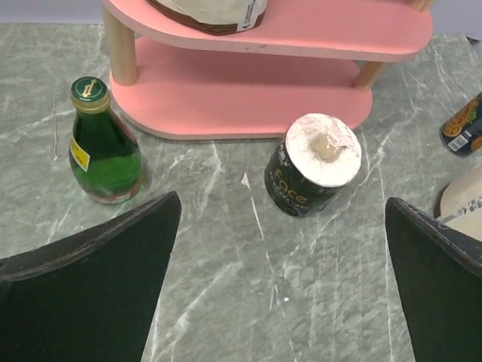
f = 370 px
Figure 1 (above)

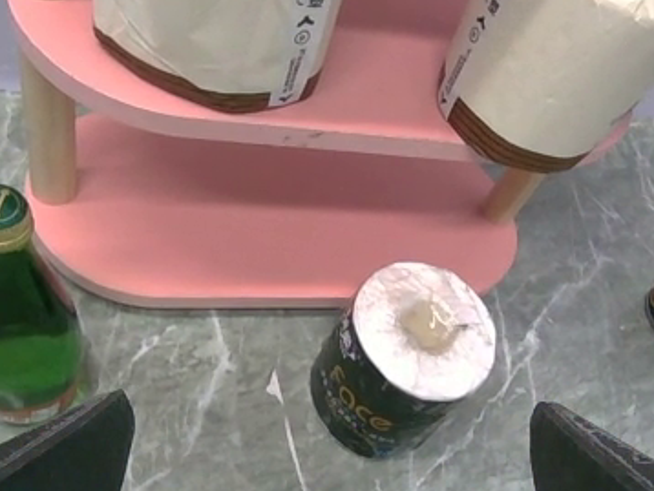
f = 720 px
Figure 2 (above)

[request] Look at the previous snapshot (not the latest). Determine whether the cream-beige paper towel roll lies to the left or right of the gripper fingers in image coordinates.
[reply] right
